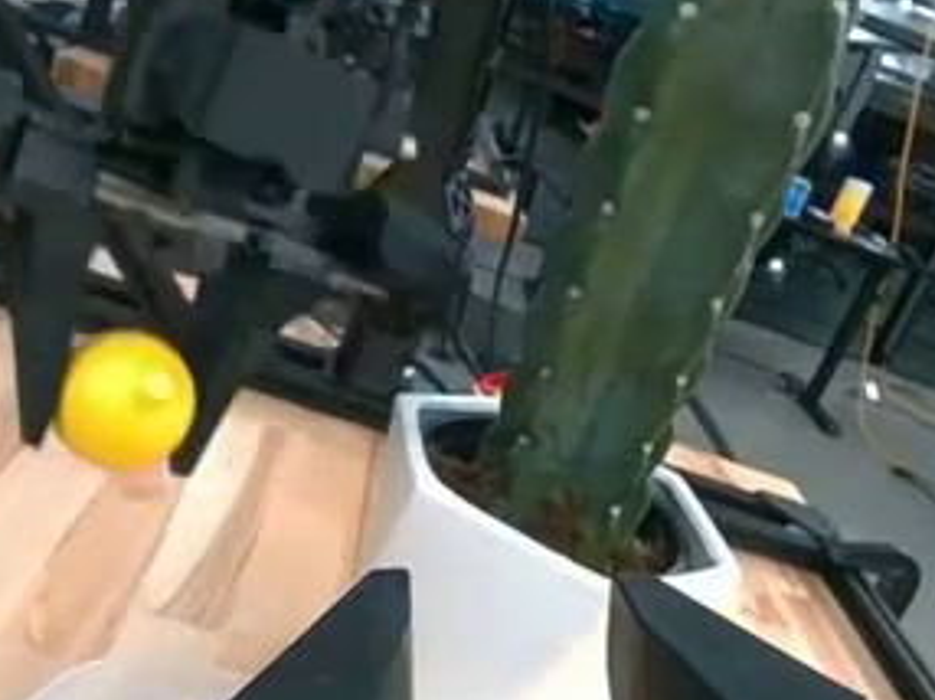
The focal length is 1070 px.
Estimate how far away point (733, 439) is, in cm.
400.4
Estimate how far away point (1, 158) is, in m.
0.288
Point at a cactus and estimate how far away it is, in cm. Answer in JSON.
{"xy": [720, 83], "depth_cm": 32.8}
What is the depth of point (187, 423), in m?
0.329
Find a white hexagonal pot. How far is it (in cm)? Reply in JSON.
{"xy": [511, 606], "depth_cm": 36.6}
